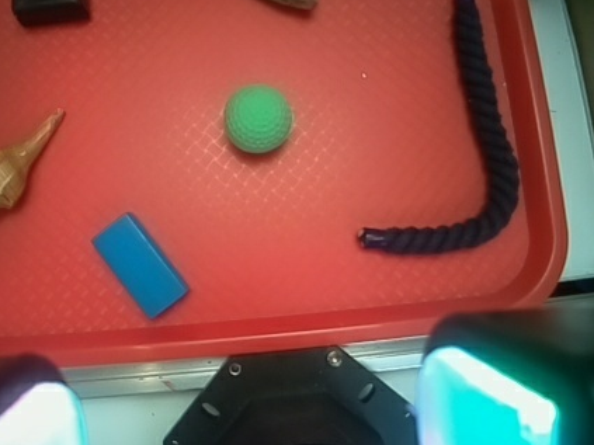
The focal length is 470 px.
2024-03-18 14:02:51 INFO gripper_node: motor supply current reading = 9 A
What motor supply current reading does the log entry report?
9 A
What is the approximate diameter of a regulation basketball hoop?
A regulation basketball hoop has an inside diameter of about 45 centimetres, or 18 inches.
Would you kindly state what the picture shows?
The picture shows an assortment of small objects and a dark rope lying in a red tray, viewed from above a black gripper.
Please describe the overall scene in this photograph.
A red tray with a raised rim holds several separate objects, including a green textured ball, a blue rectangular block and a dark twisted rope. A tan, tapered object lies near the left edge, and other items are partly visible along the top. Part of a black gripper appears at the bottom of the view.
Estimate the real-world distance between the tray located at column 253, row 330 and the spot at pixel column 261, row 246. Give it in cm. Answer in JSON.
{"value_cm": 5.2}
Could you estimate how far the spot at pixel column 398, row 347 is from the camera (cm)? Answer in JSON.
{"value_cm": 29.7}
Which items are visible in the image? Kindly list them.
Red tray, green ball, blue block, dark rope, tan tapered object, black block-like object, brownish object, black gripper
